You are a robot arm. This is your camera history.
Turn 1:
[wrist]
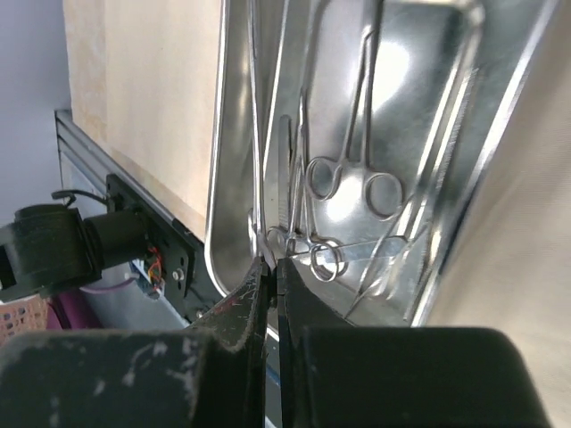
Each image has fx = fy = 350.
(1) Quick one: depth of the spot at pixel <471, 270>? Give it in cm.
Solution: 17.7cm
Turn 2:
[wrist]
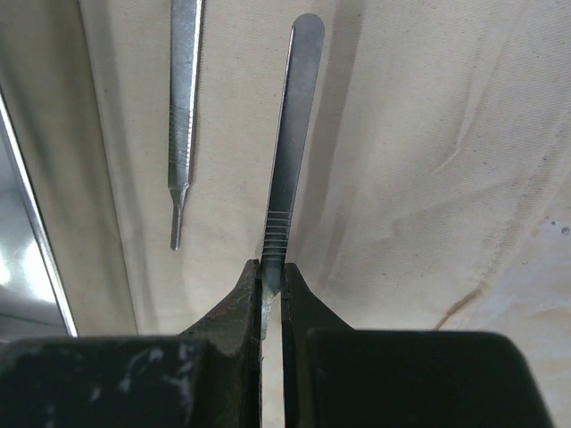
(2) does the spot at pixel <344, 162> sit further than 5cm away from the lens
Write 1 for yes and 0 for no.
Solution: 1
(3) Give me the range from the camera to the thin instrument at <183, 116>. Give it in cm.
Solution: 12.6cm
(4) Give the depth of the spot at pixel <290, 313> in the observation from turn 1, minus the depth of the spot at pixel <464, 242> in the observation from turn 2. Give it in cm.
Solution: -4.5cm
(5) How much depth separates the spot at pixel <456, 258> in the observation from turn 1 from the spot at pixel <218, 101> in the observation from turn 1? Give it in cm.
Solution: 3.4cm
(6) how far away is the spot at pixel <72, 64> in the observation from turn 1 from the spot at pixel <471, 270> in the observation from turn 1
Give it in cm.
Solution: 54.6cm
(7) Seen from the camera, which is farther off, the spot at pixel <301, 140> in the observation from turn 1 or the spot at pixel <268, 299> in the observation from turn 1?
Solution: the spot at pixel <301, 140> in the observation from turn 1
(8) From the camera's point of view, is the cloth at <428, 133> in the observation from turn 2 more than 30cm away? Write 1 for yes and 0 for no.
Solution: 0
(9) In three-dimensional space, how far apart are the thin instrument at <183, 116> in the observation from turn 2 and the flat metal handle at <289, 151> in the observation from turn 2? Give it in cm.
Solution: 4.5cm
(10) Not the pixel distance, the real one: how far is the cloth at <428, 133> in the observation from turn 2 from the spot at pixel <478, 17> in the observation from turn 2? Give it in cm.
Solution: 3.5cm
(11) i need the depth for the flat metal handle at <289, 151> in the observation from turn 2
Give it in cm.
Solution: 10.9cm
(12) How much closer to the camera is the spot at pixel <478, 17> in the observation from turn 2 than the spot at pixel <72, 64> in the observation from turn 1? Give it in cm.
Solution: 38.0cm
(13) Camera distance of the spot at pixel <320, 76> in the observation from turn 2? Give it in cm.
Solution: 11.1cm
